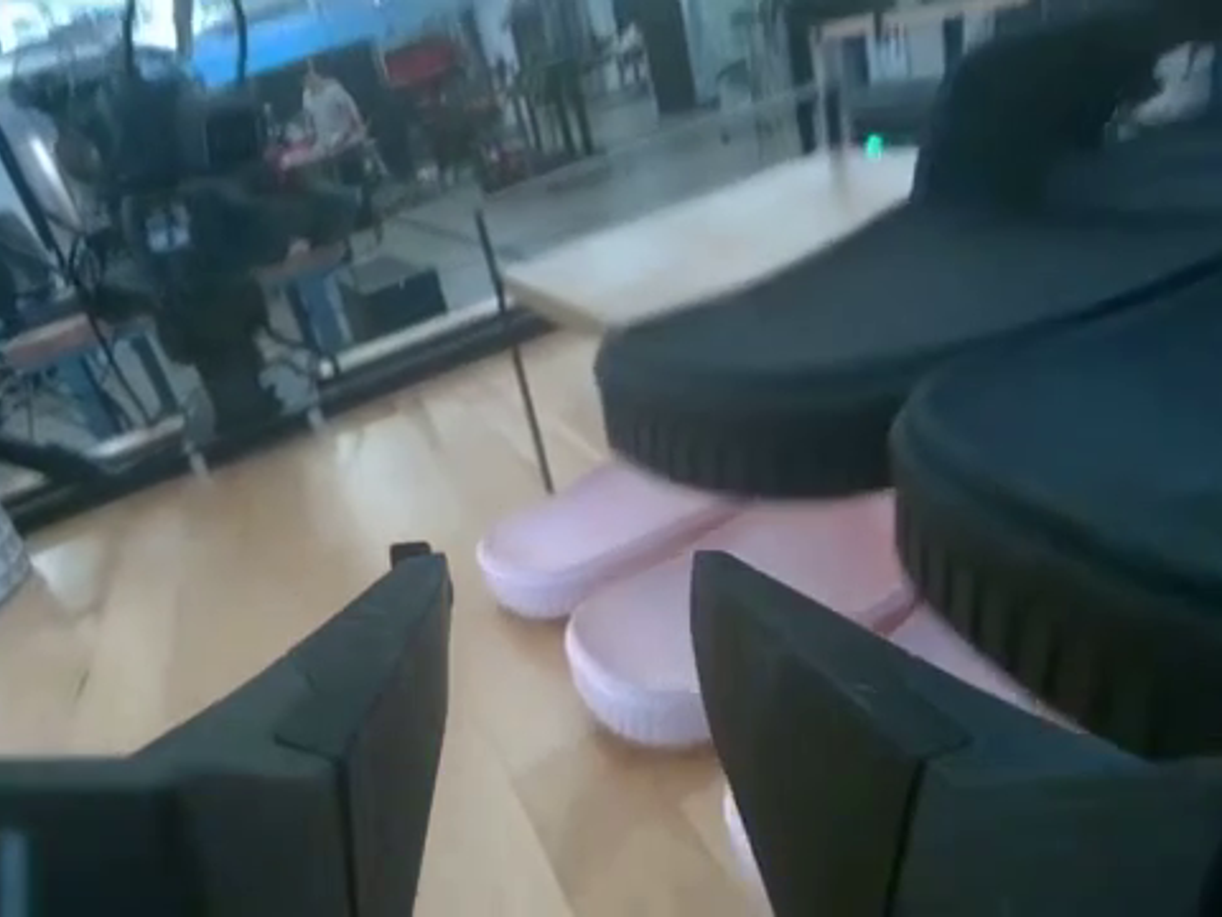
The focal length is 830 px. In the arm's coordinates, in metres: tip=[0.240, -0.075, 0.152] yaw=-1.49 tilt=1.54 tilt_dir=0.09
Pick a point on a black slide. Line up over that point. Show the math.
Black slide: at (1108, 447)
Going straight down, the gripper lands: below the image
Error right in the image ~ 0.070 m
Error up in the image ~ 0.003 m
Image right, in the arm's axes = (cos(yaw), sin(yaw)) = (cos(-1.49), sin(-1.49)) = (0.081, -0.997)
Image up, in the arm's axes = (-sin(yaw), cos(yaw)) = (0.997, 0.081)
Move = error right * image right + error up * image up = 0.070 * (0.081, -0.997) + 0.003 * (0.997, 0.081) = (0.009, -0.070) m
Goal = tip + move = (0.240, -0.075) + (0.009, -0.070) = (0.249, -0.145) m
Distance to move = sqrt(0.009**2 + (-0.070)**2) = 0.071 m
Lined up before moving (within 0.02 m)? 0.071 >= 0.02, so no
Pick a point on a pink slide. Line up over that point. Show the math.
Pink slide: at (617, 520)
Going straight down, the gripper lands: below the image
Error right in the image ~ 0.006 m
Error up in the image ~ 0.272 m
Image right, in the arm's axes = (cos(yaw), sin(yaw)) = (cos(-1.49), sin(-1.49)) = (0.081, -0.997)
Image up, in the arm's axes = (-sin(yaw), cos(yaw)) = (0.997, 0.081)
Move = error right * image right + error up * image up = 0.006 * (0.081, -0.997) + 0.272 * (0.997, 0.081) = (0.272, 0.016) m
Goal = tip + move = (0.240, -0.075) + (0.272, 0.016) = (0.512, -0.059) m
Distance to move = sqrt(0.272**2 + 0.016**2) = 0.272 m
Lined up before moving (within 0.02 m)? 0.272 >= 0.02, so no
